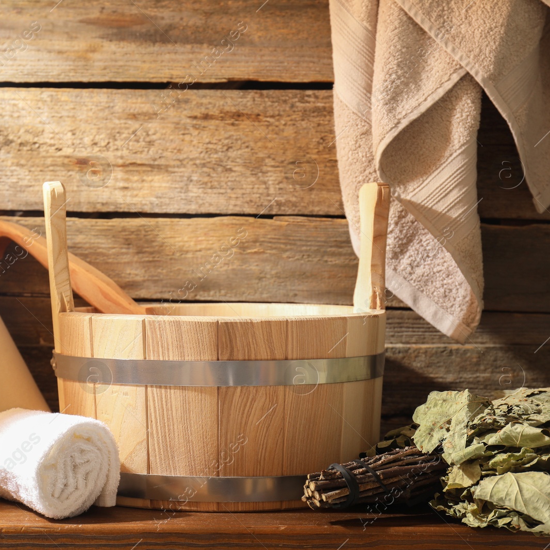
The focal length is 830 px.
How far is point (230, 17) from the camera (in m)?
0.949
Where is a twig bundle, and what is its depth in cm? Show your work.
Position in the image: (378, 479)
Edges: (305, 492), (447, 467)
Apparent size = √((447 − 305)² + (492 − 467)²) = 144 px
Physical size ≈ 12.2 cm
Distance = focal length × physical size ÷ apparent size = 830 × 12.2 ÷ 144 = 70.3 cm
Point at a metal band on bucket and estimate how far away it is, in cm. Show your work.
Position in the image: (218, 371)
Edges: (55, 371), (384, 368)
Apparent size = √((384 − 55)² + (371 − 368)²) = 329 px
Physical size ≈ 27.9 cm
Distance = focal length × physical size ÷ apparent size = 830 × 27.9 ÷ 329 = 70.4 cm
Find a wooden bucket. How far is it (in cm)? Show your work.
Position in the image: (230, 387)
Edges: (64, 412), (383, 354)
Apparent size = √((383 − 64)² + (412 − 354)²) = 324 px
Physical size ≈ 27.8 cm
Distance = focal length × physical size ÷ apparent size = 830 × 27.8 ÷ 324 = 71.2 cm
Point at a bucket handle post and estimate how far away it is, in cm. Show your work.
Position in the image: (56, 251)
Edges: (53, 181), (58, 348)
Apparent size = √((58 − 53)² + (348 − 181)²) = 167 px
Physical size ≈ 15.5 cm
Distance = focal length × physical size ÷ apparent size = 830 × 15.5 ÷ 167 = 77.0 cm
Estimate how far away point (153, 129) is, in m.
0.960
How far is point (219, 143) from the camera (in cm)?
95.8
